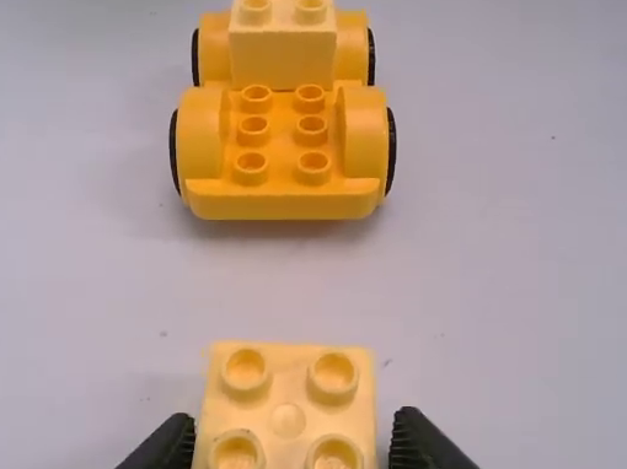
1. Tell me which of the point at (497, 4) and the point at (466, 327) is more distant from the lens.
the point at (497, 4)
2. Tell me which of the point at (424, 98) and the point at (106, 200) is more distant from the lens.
the point at (424, 98)
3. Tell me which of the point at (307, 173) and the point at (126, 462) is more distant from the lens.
the point at (307, 173)
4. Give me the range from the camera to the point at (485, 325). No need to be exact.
approximately 5 inches
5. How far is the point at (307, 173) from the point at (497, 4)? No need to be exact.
approximately 7 inches
